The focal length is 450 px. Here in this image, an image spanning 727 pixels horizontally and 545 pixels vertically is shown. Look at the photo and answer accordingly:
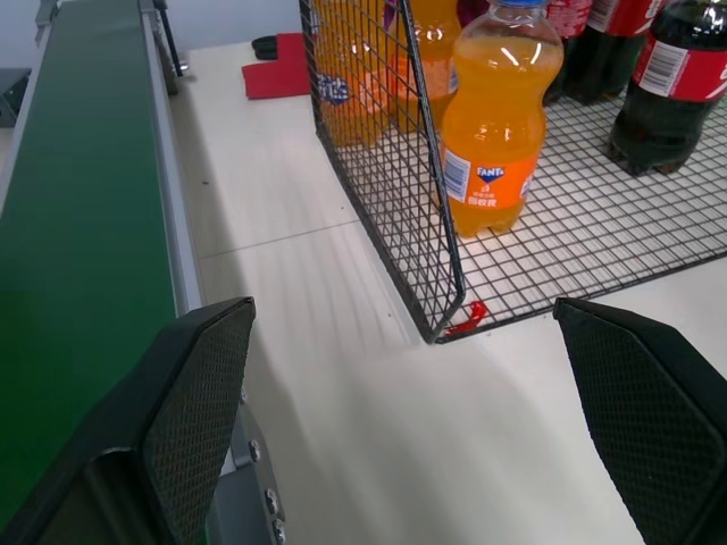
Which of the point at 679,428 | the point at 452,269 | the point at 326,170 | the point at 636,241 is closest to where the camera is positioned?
the point at 679,428

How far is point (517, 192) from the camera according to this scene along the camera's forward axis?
0.917 ft

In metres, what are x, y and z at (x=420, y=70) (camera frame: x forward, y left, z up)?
(0.175, -0.023, 0.080)

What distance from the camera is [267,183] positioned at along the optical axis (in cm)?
37.2

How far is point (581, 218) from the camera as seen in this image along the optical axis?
32.6 centimetres

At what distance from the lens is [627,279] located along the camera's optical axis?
284 millimetres

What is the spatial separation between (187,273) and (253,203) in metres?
0.163

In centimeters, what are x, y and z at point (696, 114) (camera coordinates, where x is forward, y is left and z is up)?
(30.8, -23.2, 11.1)

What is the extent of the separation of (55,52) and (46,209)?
0.250 m

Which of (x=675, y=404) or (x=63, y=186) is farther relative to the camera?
(x=63, y=186)

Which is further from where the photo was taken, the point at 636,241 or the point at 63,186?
the point at 636,241

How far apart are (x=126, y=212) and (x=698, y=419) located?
0.244m

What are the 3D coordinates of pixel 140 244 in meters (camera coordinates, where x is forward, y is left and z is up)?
(0.212, 0.105, 0.014)

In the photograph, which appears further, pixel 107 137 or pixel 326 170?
pixel 326 170

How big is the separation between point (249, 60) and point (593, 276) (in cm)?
46.1

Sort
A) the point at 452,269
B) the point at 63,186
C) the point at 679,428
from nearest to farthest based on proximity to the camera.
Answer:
the point at 679,428 → the point at 452,269 → the point at 63,186

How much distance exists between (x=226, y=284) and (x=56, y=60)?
0.888 feet

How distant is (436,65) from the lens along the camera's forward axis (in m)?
0.355

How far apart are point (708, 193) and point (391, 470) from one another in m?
0.322

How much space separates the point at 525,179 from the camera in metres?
0.275

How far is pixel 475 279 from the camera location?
0.947 feet

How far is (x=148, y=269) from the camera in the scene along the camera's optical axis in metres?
0.200

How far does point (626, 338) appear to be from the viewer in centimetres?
7.6
